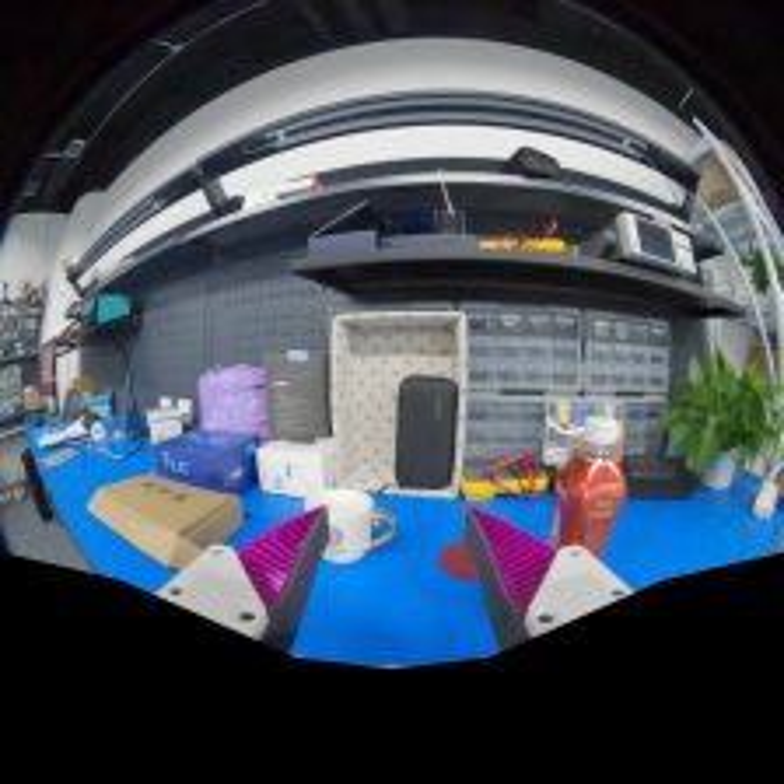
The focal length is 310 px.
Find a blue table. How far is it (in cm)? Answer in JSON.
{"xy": [404, 603], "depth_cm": 28.2}
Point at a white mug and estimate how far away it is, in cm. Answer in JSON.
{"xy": [348, 526], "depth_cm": 33.9}
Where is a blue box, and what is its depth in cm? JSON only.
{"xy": [201, 456], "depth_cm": 46.7}
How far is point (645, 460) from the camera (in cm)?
47.9
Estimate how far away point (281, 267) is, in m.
0.865
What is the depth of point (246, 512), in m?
0.473
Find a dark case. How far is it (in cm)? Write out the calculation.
Location: (425, 428)
Opposite edges: (397, 432), (453, 432)
Apparent span = 453 − 397 = 56 px
Actual span ≈ 10.4 cm
Distance from the camera = focal length × actual span ÷ apparent span = 310 × 10.4 ÷ 56 = 57.6 cm
